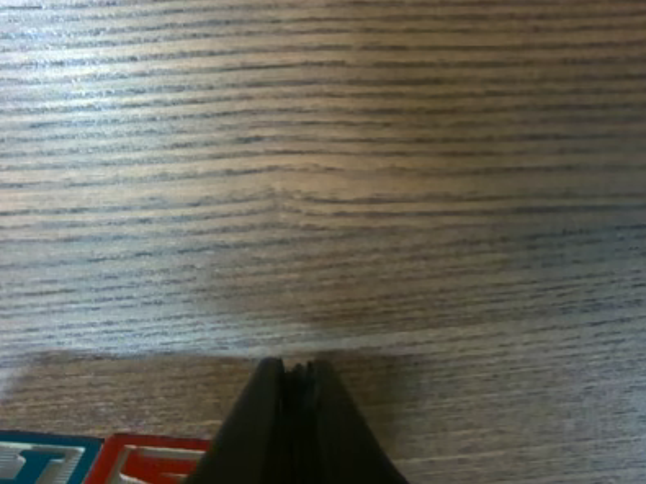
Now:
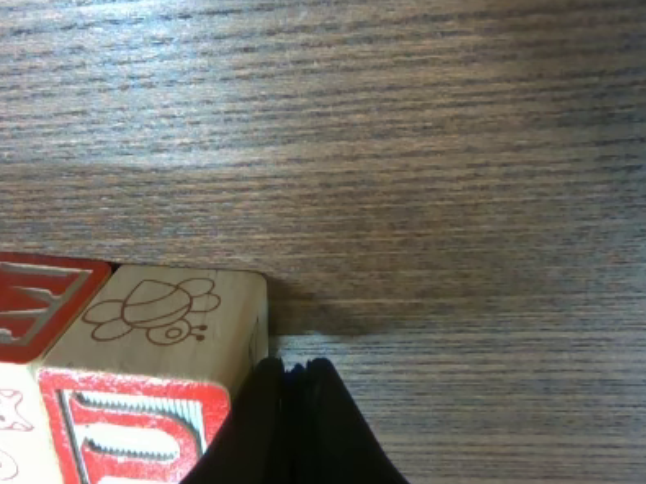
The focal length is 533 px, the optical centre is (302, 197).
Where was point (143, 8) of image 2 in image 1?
[249, 237]
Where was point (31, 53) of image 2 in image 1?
[149, 270]
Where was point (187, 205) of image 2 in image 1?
hidden
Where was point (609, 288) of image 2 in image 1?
[611, 434]
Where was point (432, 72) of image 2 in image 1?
[471, 279]
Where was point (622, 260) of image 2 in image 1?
[618, 411]
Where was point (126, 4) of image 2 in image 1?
[236, 233]
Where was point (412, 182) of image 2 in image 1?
[458, 360]
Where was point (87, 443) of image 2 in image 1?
out of view
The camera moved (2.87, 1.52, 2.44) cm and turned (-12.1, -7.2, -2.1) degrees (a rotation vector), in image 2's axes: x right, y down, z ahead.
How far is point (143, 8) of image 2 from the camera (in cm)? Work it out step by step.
In image 1: (249, 237)
Lens distortion: small
Corrected for the turn = (249, 237) rotated by (12.1, 7.2, 2.1) degrees = (317, 123)
Shift in x = 317 - 143 = 174 px
Pixels from centre = 317 - 302 = 15 px
Depth = (focal length × move right - pixels from centre × move ahead) / shift = (533 × 2.87 - 15 × 2.44) / 174 = (1529.71 - 36.6) / 174 = 1493.11 / 174 = 8.6 cm
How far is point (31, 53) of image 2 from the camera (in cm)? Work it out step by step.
In image 1: (149, 270)
Lens distortion: small
Corrected for the turn = (149, 270) rotated by (12.1, 7.2, 2.1) degrees = (220, 152)
Shift in x = 220 - 31 = 189 px
Pixels from centre = 220 - 302 = -82 px
Depth = (focal length × move right - pixels from centre × move ahead) / shift = (533 × 2.87 - (-82) × 2.44) / 189 = (1529.71 - (-200.08)) / 189 = 1729.79 / 189 = 9.2 cm
